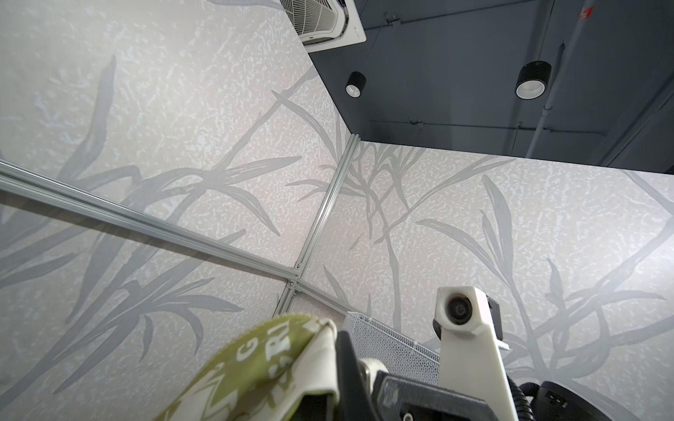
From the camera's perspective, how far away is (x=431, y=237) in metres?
0.720

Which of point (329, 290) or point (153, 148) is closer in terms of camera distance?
point (153, 148)

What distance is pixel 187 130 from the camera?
47.5 cm

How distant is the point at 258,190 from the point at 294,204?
0.499 ft

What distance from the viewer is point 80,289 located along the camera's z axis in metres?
0.398

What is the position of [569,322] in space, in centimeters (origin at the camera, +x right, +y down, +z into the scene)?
(52.1, 23.7, 52.8)

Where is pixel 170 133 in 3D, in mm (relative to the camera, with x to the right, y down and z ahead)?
(-318, -135, 453)

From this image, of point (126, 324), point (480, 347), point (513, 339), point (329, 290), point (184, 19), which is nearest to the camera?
point (480, 347)

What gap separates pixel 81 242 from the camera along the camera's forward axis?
38.5 cm

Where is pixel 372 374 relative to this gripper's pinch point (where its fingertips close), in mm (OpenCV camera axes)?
(19, 25, 22)

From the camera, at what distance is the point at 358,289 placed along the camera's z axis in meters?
0.755

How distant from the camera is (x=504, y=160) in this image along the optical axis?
2.315 feet

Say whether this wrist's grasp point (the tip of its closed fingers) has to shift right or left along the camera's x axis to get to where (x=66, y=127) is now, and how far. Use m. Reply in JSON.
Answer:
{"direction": "left", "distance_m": 0.393}

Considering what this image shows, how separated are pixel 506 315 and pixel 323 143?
0.699m

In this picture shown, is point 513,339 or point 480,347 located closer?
point 480,347

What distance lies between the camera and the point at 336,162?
3.024 feet

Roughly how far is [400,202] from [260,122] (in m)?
0.493

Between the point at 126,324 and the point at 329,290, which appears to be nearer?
the point at 126,324

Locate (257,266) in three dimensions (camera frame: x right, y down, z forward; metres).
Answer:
(-0.216, 0.148, 0.655)

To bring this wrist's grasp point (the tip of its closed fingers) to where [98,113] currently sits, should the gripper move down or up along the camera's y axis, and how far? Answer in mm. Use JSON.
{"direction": "up", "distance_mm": 191}

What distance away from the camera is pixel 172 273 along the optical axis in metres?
0.514

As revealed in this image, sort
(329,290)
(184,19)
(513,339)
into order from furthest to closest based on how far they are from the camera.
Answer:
(329,290) > (513,339) > (184,19)

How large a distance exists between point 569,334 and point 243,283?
31.45 inches

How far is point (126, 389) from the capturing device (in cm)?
48.5

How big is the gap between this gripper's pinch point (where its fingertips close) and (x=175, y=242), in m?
0.485

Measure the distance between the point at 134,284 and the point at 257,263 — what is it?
0.262 metres

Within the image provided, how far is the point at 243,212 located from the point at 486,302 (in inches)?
22.66
